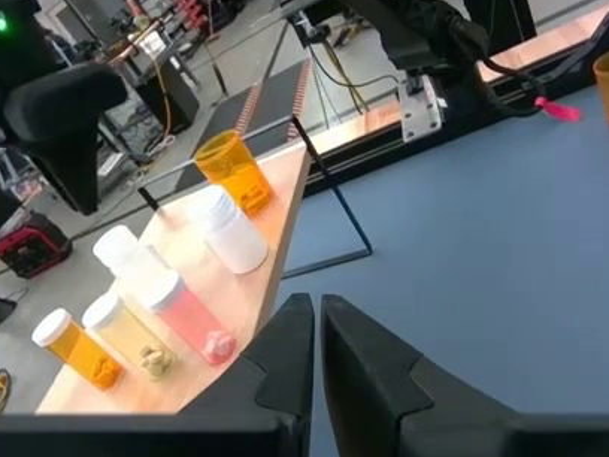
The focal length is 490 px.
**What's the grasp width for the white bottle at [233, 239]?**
34 mm.

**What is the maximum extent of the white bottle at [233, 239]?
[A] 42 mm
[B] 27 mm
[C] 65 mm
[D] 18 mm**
[C] 65 mm

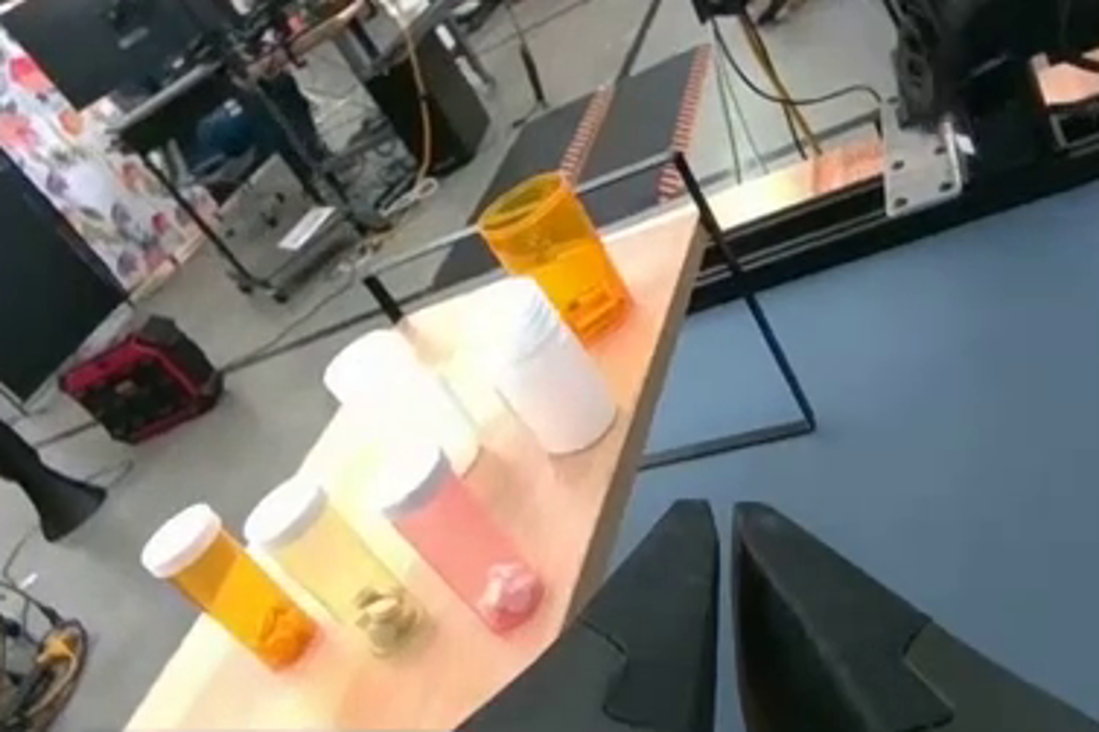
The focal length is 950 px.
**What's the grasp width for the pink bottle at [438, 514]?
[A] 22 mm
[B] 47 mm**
[A] 22 mm

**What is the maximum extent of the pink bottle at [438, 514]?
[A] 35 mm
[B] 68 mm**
[B] 68 mm

